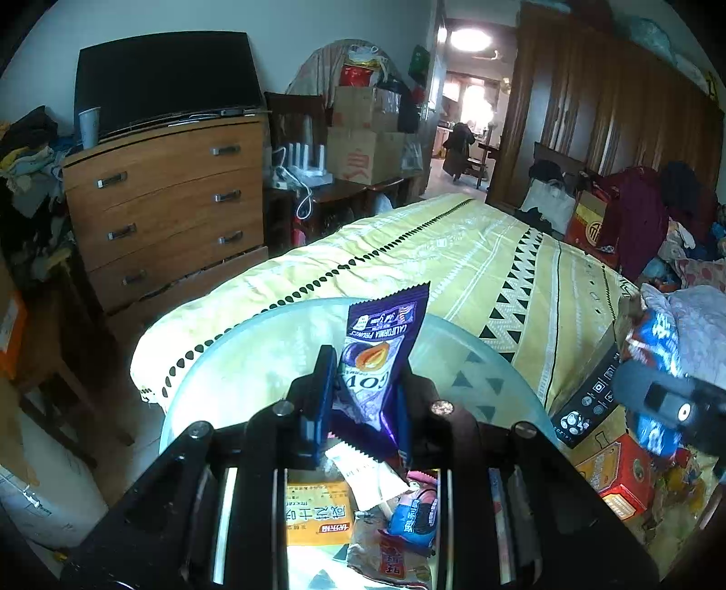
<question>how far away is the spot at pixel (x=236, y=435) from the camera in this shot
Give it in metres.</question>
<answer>0.07</answer>
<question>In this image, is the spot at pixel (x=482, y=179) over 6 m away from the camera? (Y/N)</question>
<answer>N.</answer>
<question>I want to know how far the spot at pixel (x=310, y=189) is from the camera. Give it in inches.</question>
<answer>52</answer>
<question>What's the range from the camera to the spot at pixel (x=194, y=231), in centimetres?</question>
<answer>88</answer>
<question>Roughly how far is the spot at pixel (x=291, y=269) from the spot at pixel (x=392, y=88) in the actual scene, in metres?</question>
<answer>1.63</answer>
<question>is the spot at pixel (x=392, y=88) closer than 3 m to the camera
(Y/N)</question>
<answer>Y.</answer>
